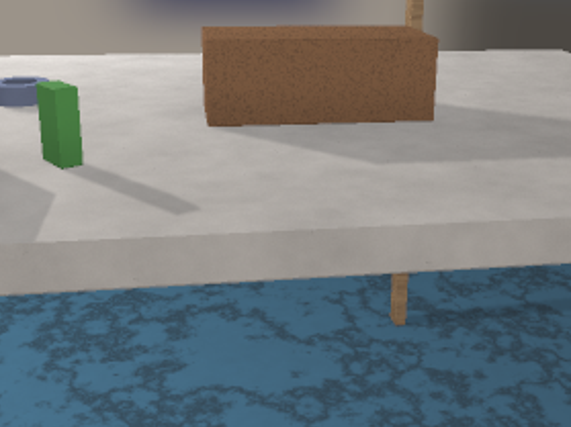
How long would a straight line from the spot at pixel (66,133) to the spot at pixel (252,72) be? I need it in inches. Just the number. 6.9
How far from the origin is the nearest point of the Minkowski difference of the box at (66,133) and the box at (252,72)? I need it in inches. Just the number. 5.1
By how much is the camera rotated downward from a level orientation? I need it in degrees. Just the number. 21
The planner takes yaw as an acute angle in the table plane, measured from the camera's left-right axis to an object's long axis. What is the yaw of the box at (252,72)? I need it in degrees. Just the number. 8
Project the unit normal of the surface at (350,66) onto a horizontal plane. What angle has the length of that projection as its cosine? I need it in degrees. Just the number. 0
